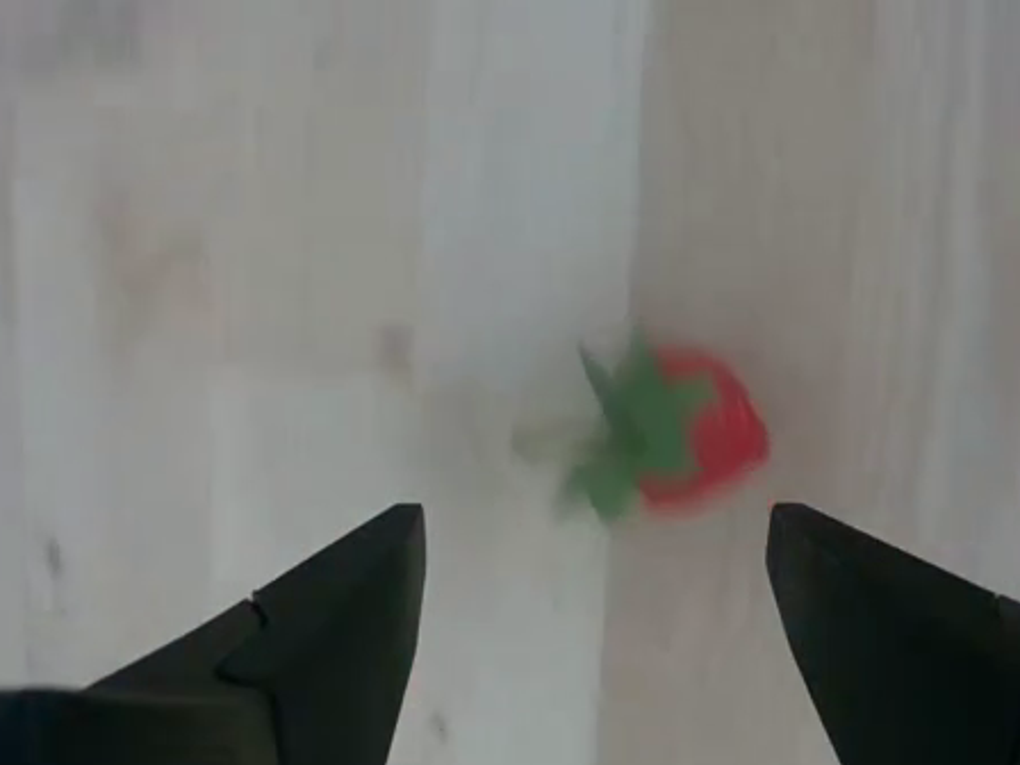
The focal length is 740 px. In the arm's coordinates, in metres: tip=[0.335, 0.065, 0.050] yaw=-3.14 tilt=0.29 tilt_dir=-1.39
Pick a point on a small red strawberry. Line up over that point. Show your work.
Small red strawberry: pixel (686, 431)
Going straight down, the gripper lands at: (595, 483)
Error right in the picture ≈ 0.016 m
Error up in the picture ≈ 0.014 m
Picture right, in the arm's axes = (cos(yaw), sin(yaw)) = (cos(-3.14), sin(-3.14)) = (-1.000, -0.002)
Picture up, in the arm's axes = (-sin(yaw), cos(yaw)) = (0.002, -1.000)
Move = error right · picture right + error up · picture up = 0.016 · (-1.000, -0.002) + 0.014 · (0.002, -1.000) = (-0.016, -0.014) m
New position = tip + move = (0.335, 0.065) + (-0.016, -0.014) = (0.319, 0.051) m
Length of the move = √((-0.016)² + (-0.014)²) = 0.021 m
Lined up before the move (within 0.02 m)? 0.021 ≥ 0.02, so no
